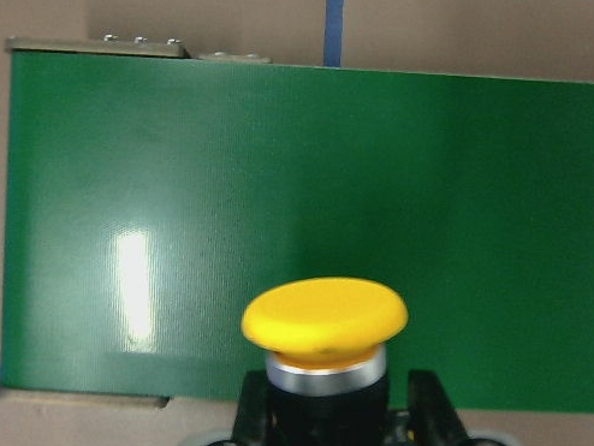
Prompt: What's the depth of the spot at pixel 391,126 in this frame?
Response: That's 0.222 metres.

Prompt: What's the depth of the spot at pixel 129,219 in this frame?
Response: That's 0.226 metres.

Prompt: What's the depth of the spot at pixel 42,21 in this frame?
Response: That's 0.288 metres.

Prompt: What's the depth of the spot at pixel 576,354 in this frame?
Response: That's 0.228 metres.

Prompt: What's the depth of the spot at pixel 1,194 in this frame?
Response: That's 0.296 metres.

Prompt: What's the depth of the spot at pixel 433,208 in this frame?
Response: That's 0.225 metres.

